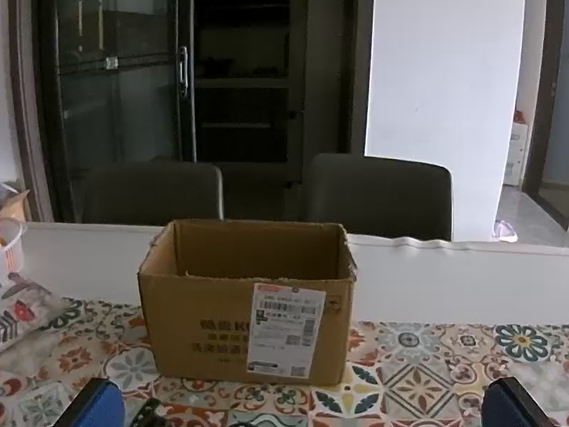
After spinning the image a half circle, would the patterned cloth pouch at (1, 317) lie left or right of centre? Right.
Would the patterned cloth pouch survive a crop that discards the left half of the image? No.
